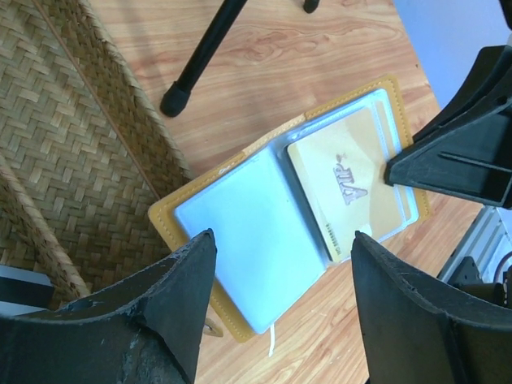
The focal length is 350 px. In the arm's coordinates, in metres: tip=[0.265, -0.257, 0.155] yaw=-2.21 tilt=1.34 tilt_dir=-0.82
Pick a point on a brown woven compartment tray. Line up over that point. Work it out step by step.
Brown woven compartment tray: pixel (49, 119)
Going straight down, the gripper lands at: (227, 258)
Gap right in the image: about -0.093 m
Gap up in the image: about 0.095 m
Image right, in the arm's axes = (cos(yaw), sin(yaw)) = (cos(-2.21), sin(-2.21)) = (-0.597, -0.803)
Image up, in the arm's axes = (-sin(yaw), cos(yaw)) = (0.803, -0.597)
Move = gap right * image right + gap up * image up = -0.093 * (-0.597, -0.803) + 0.095 * (0.803, -0.597) = (0.132, 0.018) m
Goal = tip + move = (0.265, -0.257) + (0.132, 0.018) = (0.397, -0.239) m
Length of the move = sqrt(0.132^2 + 0.018^2) = 0.133 m
Lined up to begin with (within 0.02 m)? 0.133 >= 0.02, so no
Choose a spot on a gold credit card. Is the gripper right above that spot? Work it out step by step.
Gold credit card: pixel (340, 158)
Going straight down, the gripper lands at: (227, 258)
Gap right in the image: about 0.045 m
Gap up in the image: about 0.056 m
Image right, in the arm's axes = (cos(yaw), sin(yaw)) = (cos(-2.21), sin(-2.21)) = (-0.597, -0.803)
Image up, in the arm's axes = (-sin(yaw), cos(yaw)) = (0.803, -0.597)
Move = gap right * image right + gap up * image up = 0.045 * (-0.597, -0.803) + 0.056 * (0.803, -0.597) = (0.018, -0.070) m
Goal = tip + move = (0.265, -0.257) + (0.018, -0.070) = (0.283, -0.327) m
Length of the move = sqrt(0.018^2 + (-0.070)^2) = 0.072 m
Lined up (within 0.02 m)? 0.072 >= 0.02, so no
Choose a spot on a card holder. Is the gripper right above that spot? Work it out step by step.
Card holder: pixel (246, 200)
Going straight down, the gripper lands at: (227, 258)
Gap right in the image: about 0.001 m
Gap up in the image: about 0.028 m
Image right, in the arm's axes = (cos(yaw), sin(yaw)) = (cos(-2.21), sin(-2.21)) = (-0.597, -0.803)
Image up, in the arm's axes = (-sin(yaw), cos(yaw)) = (0.803, -0.597)
Move = gap right * image right + gap up * image up = 0.001 * (-0.597, -0.803) + 0.028 * (0.803, -0.597) = (0.022, -0.018) m
Goal = tip + move = (0.265, -0.257) + (0.022, -0.018) = (0.287, -0.275) m
Length of the move = sqrt(0.022^2 + (-0.018)^2) = 0.028 m
Lined up (within 0.02 m)? 0.028 >= 0.02, so no
